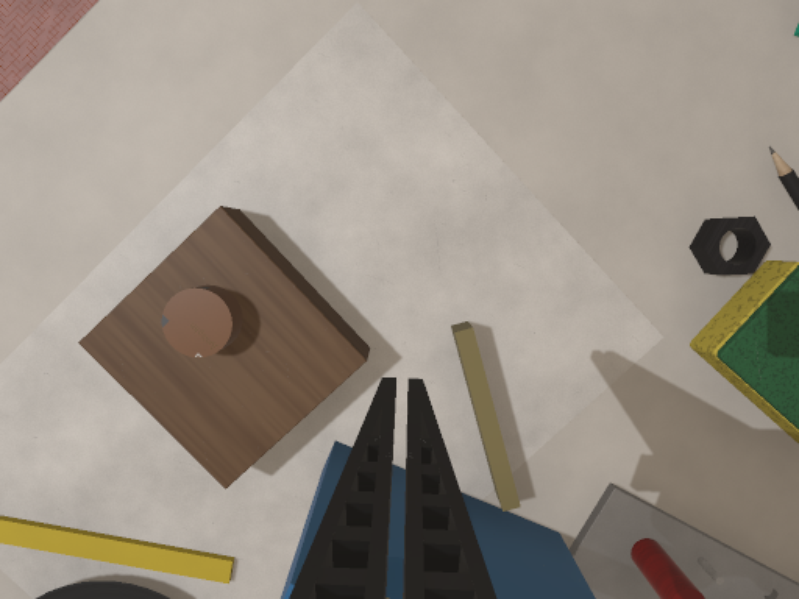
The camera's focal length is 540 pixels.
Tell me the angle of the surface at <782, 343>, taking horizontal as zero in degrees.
0 degrees
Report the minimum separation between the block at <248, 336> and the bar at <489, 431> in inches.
2.0 in
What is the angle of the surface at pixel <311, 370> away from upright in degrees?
90 degrees
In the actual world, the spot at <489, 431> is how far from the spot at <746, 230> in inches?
7.2 in
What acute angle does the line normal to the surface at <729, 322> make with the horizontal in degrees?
0 degrees
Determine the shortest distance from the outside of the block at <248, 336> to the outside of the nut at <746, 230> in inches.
7.8 in
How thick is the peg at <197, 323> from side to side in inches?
1.4 in
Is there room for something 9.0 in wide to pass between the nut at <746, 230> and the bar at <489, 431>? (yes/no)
No
